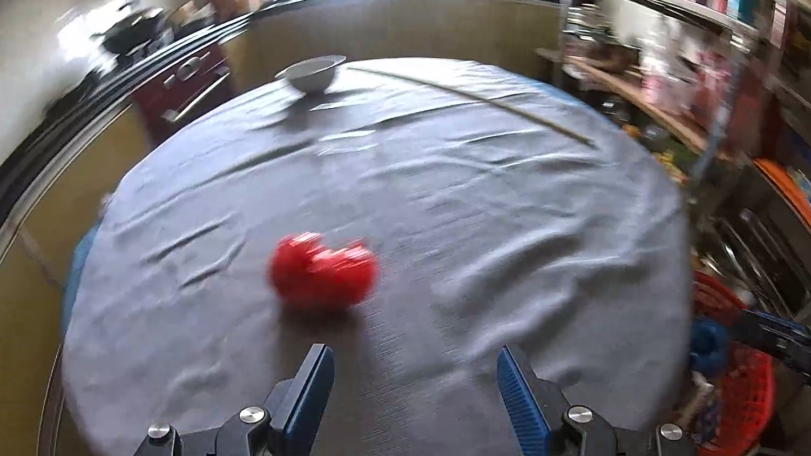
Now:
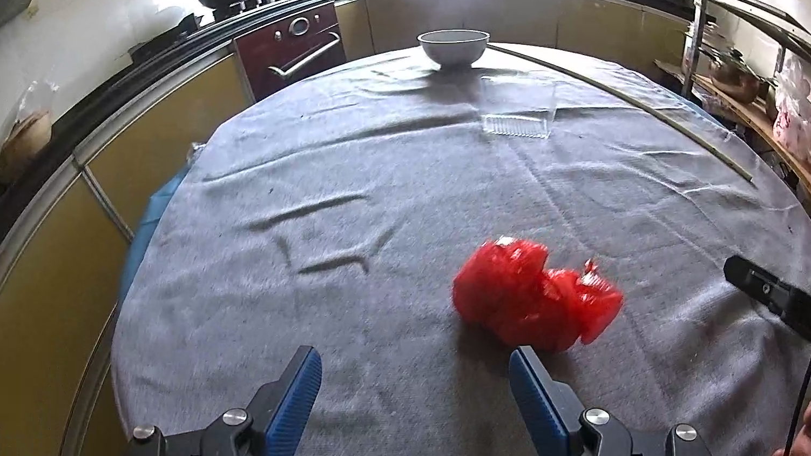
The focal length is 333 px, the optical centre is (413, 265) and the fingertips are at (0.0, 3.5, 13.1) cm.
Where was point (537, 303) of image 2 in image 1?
[311, 279]
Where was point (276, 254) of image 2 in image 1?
[167, 276]
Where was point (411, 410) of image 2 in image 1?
[252, 366]
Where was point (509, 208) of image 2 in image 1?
[322, 214]
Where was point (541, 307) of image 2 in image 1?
[314, 281]
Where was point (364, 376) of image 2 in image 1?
[223, 347]
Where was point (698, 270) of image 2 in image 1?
[497, 233]
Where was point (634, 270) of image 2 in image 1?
[423, 243]
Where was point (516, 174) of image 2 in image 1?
[335, 186]
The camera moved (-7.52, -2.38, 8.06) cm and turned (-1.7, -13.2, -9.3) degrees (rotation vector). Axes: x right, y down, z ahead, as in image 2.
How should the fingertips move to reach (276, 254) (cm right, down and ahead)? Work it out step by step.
Same point in image 1: (167, 276)
Lens distortion: too large to triangulate
Depth ≈ 24.2 cm
Right of the camera ≈ -10.6 cm
Down from the camera ≈ -0.9 cm
Offset = (right, down, depth) - fingertips = (-10.6, -0.9, 24.2) - (0.0, 3.5, 13.1) = (-10.6, -4.4, 11.1) cm
Is that point where the fingertips would close? no
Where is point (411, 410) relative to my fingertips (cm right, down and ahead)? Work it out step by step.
Same point in image 1: (252, 366)
Lens distortion: too large to triangulate
Depth ≈ 15.8 cm
Right of the camera ≈ -0.1 cm
Down from the camera ≈ 7.4 cm
Offset = (right, down, depth) - fingertips = (-0.1, 7.4, 15.8) - (0.0, 3.5, 13.1) = (-0.1, 3.9, 2.7) cm
Is that point where the fingertips would close? no
